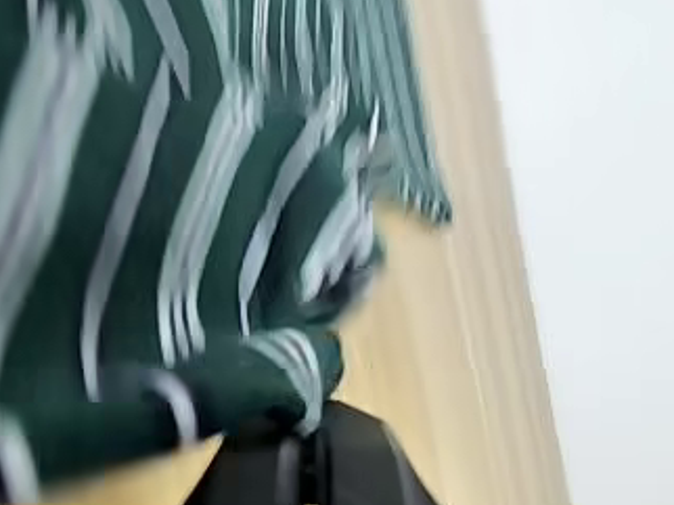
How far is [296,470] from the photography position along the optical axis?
0.244ft

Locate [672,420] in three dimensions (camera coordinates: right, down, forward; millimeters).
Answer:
(341, 174, 684)

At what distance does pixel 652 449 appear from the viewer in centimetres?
69.0

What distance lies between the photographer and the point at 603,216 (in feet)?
2.28

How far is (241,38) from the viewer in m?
0.19

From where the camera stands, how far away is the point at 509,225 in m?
0.65

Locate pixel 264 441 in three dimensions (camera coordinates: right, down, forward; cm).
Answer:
(-0.9, 2.4, 7.8)

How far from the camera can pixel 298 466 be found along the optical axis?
0.08m

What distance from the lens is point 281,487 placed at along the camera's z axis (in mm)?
70

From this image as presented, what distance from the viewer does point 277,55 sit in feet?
0.70

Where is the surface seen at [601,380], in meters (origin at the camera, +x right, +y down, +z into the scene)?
(0.276, 0.137, 0.701)

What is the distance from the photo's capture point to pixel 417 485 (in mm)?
73
